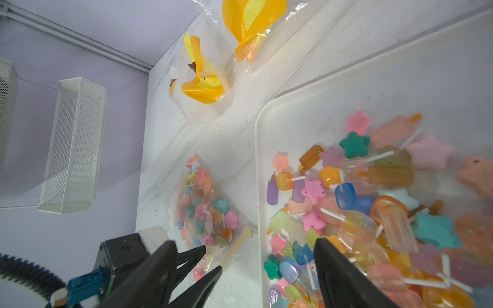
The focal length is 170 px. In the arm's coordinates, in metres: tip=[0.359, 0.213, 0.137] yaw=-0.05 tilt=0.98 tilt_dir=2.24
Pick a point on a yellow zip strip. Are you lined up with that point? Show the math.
Yellow zip strip: at (247, 230)
Going straight down, the gripper lands at: (320, 224)
Gap right in the image: about -0.111 m
Gap up in the image: about -0.024 m
Image right, in the arm's axes = (cos(yaw), sin(yaw)) = (cos(-0.05), sin(-0.05)) = (0.999, -0.050)
Image up, in the arm's axes = (-sin(yaw), cos(yaw)) = (0.050, 0.999)
Move = gap right * image right + gap up * image up = -0.111 * (0.999, -0.050) + (-0.024) * (0.050, 0.999) = (-0.112, -0.018) m
Target = tip + move = (0.359, 0.213) + (-0.112, -0.018) = (0.247, 0.195) m
Length of the move = sqrt((-0.112)^2 + (-0.018)^2) = 0.113 m
Lined up (within 0.02 m)? 0.113 >= 0.02, so no
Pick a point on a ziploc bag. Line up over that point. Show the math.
Ziploc bag: at (209, 222)
Going straight down, the gripper lands at: (320, 224)
Gap right in the image: about -0.181 m
Gap up in the image: about -0.020 m
Image right, in the arm's axes = (cos(yaw), sin(yaw)) = (cos(-0.05), sin(-0.05)) = (0.999, -0.050)
Image up, in the arm's axes = (-sin(yaw), cos(yaw)) = (0.050, 0.999)
Move = gap right * image right + gap up * image up = -0.181 * (0.999, -0.050) + (-0.020) * (0.050, 0.999) = (-0.182, -0.011) m
Target = tip + move = (0.359, 0.213) + (-0.182, -0.011) = (0.177, 0.202) m
Length of the move = sqrt((-0.182)^2 + (-0.011)^2) = 0.182 m
Lined up already (within 0.02 m)? 0.182 >= 0.02, so no
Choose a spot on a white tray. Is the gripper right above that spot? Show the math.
White tray: at (432, 77)
Going straight down, the gripper lands at: (320, 224)
Gap right in the image: about 0.093 m
Gap up in the image: about 0.110 m
Image right, in the arm's axes = (cos(yaw), sin(yaw)) = (cos(-0.05), sin(-0.05)) = (0.999, -0.050)
Image up, in the arm's axes = (-sin(yaw), cos(yaw)) = (0.050, 0.999)
Move = gap right * image right + gap up * image up = 0.093 * (0.999, -0.050) + 0.110 * (0.050, 0.999) = (0.098, 0.105) m
Target = tip + move = (0.359, 0.213) + (0.098, 0.105) = (0.457, 0.318) m
Length of the move = sqrt(0.098^2 + 0.105^2) = 0.144 m
Lined up (within 0.02 m)? 0.144 >= 0.02, so no
